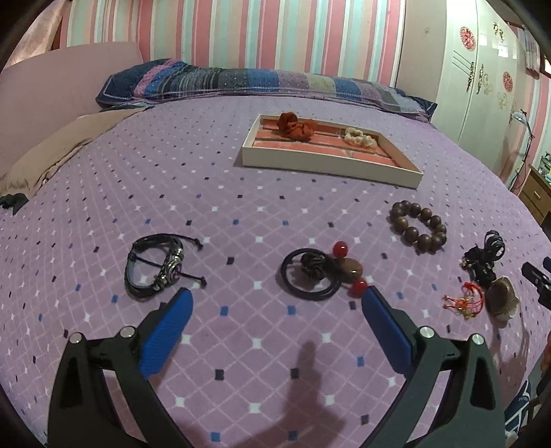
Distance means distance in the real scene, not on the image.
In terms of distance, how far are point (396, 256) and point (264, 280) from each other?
0.147 metres

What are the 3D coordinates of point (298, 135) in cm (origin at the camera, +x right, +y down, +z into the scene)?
(5.0, -19.8, 43.6)

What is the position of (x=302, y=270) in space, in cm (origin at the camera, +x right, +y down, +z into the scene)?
(2.3, 3.7, 17.4)

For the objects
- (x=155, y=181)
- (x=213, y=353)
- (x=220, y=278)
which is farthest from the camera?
(x=155, y=181)

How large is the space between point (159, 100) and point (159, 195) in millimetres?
1026

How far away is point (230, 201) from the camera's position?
25.6 centimetres

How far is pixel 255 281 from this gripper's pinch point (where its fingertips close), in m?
0.050

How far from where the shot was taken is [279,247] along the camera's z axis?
206 millimetres

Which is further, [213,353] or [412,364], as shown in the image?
[213,353]

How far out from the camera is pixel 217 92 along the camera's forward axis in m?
0.920

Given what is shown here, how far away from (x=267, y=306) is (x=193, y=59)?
1.889 m

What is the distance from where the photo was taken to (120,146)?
0.413 metres

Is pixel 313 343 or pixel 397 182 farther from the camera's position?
pixel 397 182

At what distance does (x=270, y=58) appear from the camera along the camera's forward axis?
1300mm

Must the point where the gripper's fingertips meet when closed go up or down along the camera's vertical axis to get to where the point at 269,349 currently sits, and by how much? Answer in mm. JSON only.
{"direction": "down", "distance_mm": 55}

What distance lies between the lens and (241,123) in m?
0.539

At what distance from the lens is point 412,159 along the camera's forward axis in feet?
1.547

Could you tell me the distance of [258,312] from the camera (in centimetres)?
15.5

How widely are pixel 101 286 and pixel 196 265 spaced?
104mm

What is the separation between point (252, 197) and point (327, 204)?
0.316ft

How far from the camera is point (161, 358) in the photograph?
0.067 metres

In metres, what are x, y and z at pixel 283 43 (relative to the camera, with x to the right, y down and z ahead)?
(0.064, -1.440, 1.218)

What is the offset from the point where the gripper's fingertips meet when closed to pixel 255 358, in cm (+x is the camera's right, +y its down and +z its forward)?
(-1.4, 5.9, -0.1)

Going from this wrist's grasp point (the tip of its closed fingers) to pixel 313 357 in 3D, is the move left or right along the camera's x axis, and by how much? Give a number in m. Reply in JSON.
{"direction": "right", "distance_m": 0.028}

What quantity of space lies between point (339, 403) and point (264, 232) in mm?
175

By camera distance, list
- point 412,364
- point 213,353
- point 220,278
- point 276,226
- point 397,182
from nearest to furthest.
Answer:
point 412,364
point 213,353
point 220,278
point 276,226
point 397,182

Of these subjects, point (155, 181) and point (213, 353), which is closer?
point (213, 353)
